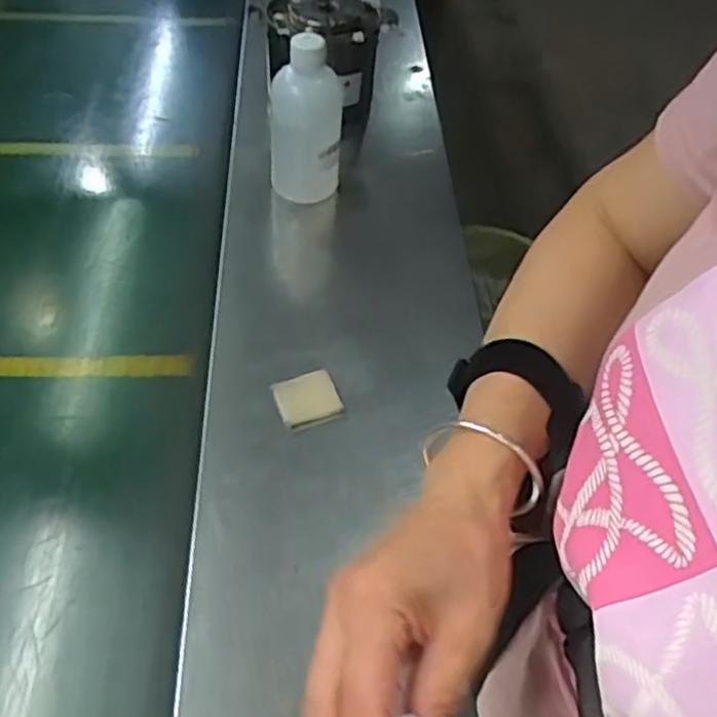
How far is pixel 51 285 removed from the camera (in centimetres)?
126.1

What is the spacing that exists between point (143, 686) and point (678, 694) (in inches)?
16.38

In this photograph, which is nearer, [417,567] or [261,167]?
[417,567]

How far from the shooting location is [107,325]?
805 millimetres

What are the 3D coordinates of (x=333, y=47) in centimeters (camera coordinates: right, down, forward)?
(-3.3, -40.5, 97.6)

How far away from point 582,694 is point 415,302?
1.544 feet

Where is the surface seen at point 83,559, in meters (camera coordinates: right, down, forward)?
(-0.220, 0.161, 0.601)

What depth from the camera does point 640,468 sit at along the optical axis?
28.6cm

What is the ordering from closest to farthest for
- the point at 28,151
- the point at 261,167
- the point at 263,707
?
the point at 263,707, the point at 28,151, the point at 261,167

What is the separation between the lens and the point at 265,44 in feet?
3.64

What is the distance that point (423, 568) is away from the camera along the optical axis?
30.3cm

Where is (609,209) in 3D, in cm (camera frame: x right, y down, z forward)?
(14.2, -8.4, 42.4)

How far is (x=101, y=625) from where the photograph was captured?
569 millimetres

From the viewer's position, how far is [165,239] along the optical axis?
862mm

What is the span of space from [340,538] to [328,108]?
1.666 feet

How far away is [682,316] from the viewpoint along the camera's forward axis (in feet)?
0.93

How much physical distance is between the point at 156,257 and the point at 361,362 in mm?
290

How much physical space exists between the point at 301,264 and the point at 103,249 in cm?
22.8

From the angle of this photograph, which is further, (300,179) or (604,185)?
(300,179)

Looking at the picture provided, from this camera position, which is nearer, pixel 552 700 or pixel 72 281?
pixel 552 700

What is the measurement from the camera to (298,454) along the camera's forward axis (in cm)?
65.9

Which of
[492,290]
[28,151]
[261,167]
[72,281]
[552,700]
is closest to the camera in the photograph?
[552,700]

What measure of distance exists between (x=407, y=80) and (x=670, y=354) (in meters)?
1.14
